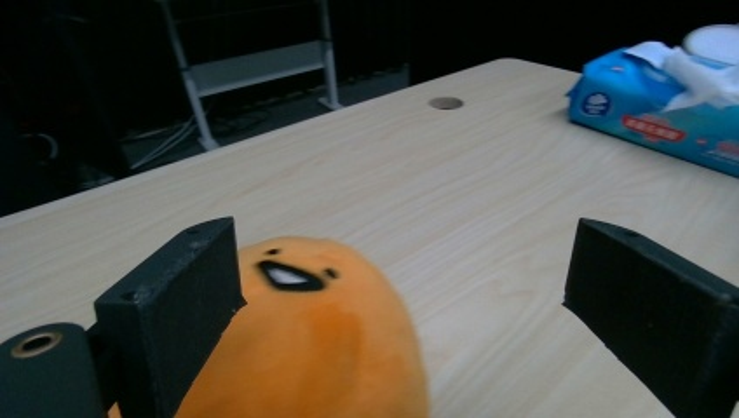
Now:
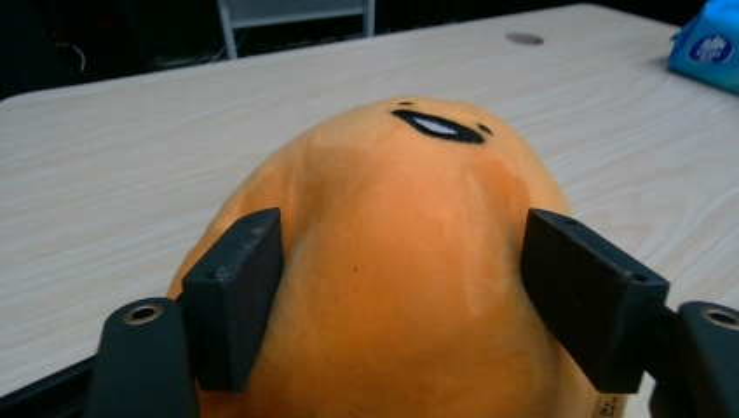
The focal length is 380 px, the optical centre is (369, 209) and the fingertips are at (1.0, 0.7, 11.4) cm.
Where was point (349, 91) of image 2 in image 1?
[281, 182]
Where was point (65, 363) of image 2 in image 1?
out of view
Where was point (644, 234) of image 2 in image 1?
[528, 298]
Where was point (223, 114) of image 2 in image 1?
[165, 221]
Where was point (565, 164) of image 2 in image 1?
[467, 235]
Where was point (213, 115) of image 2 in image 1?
[155, 225]
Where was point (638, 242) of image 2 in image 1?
[522, 308]
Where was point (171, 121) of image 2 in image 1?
[116, 235]
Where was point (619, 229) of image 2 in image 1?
[507, 296]
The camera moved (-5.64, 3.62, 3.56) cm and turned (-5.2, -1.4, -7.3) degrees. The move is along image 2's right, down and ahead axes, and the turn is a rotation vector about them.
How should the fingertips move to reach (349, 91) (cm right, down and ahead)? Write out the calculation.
Match in image 1: (281, 182)
Lens distortion: small
Without the rotation = (281, 182) rotated by (5.2, 1.4, 7.3) degrees = (296, 137)
Shift in x = 296 - 349 = -53 px
Pixels from centre = 296 - 369 = -73 px
Depth = (focal length * move right - pixels from centre * move ahead) / shift = (380 * (-5.64) - (-73) * 3.56) / (-53) = (-2143.2 - (-259.88)) / (-53) = -1883.32 / (-53) = 35.5 cm
Right of the camera = (x - centre x) * depth / focal length = (349 - 369) * 35.5 / 380 = -1.9 cm
Down from the camera = (y - centre y) * depth / focal length = (91 - 209) * 35.5 / 380 = -11.0 cm
Offset = (right, down, depth) - fingertips = (-1.9, -11.0, 35.5) - (1.0, 0.7, 11.4) = (-2.9, -11.7, 24.1) cm
Would closing now pinch that exact spot? no
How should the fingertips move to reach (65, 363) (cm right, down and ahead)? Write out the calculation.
Match in image 1: out of view, so can't triangulate
Depth by eye ~ 15.7 cm
Right of the camera = (x - centre x) * depth / focal length = (65 - 369) * 15.7 / 380 = -12.6 cm
Down from the camera = (y - centre y) * depth / focal length = (363 - 209) * 15.7 / 380 = 6.4 cm
Offset = (right, down, depth) - fingertips = (-12.6, 6.4, 15.7) - (1.0, 0.7, 11.4) = (-13.6, 5.7, 4.3) cm
Would closing now pinch that exact spot? no
